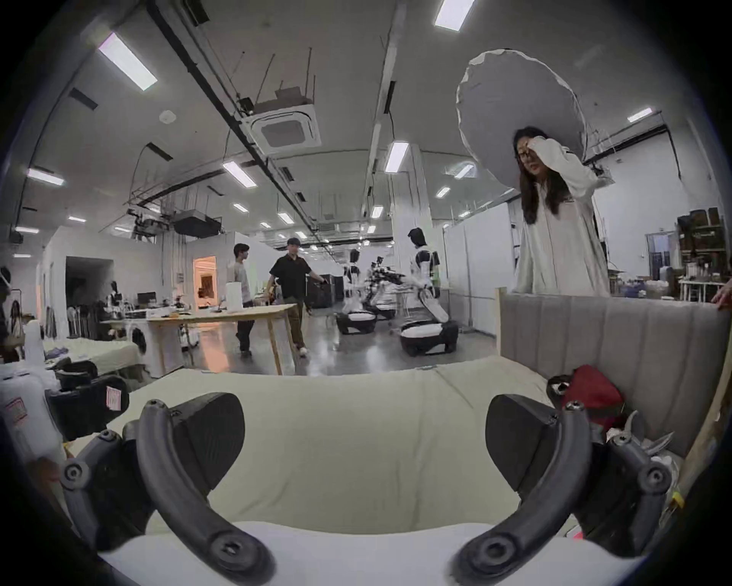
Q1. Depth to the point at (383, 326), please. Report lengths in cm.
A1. 444.6 cm.

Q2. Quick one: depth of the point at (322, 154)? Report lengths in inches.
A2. 224.6 in.

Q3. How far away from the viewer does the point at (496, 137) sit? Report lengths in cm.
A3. 87.1 cm.

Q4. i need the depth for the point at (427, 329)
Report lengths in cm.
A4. 242.6 cm.

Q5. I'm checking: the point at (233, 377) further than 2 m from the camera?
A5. No.

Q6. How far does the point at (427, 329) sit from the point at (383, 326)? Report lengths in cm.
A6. 206.6 cm.

